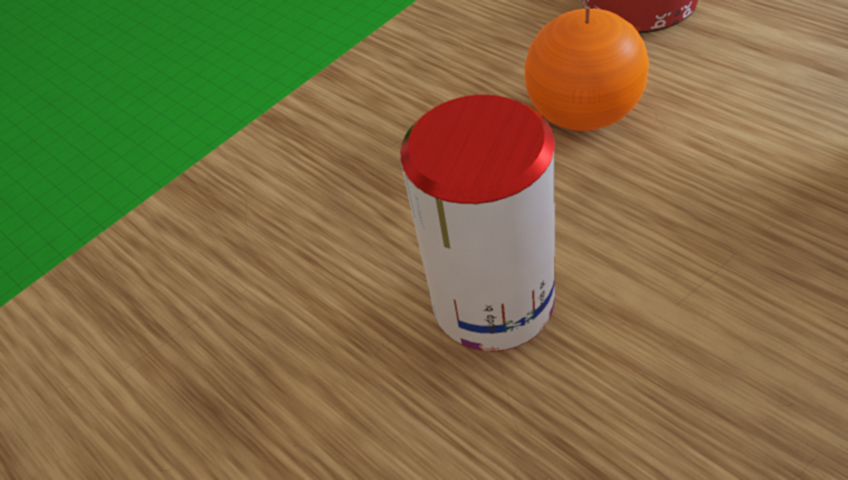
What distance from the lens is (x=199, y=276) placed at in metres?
0.448

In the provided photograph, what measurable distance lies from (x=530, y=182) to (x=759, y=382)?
161 millimetres

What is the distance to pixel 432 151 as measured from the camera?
313mm

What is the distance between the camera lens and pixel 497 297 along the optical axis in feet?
1.138

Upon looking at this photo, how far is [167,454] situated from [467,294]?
174 millimetres

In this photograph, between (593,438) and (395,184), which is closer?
(593,438)

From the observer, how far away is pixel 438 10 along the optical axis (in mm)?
595

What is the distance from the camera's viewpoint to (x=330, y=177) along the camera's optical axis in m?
0.488

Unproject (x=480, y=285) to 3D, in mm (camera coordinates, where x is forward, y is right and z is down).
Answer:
(340, 26, 21)

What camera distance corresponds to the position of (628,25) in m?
0.447

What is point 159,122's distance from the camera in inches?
71.03

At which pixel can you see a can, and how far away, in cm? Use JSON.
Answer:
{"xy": [484, 217], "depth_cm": 30.4}

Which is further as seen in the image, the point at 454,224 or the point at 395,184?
the point at 395,184

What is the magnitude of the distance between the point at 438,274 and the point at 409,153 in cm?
6.5

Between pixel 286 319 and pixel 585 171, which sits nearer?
pixel 286 319

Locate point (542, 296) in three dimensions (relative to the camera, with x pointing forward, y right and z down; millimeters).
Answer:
(365, 58, 28)

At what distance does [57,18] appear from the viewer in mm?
2189

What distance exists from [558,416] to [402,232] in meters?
0.149
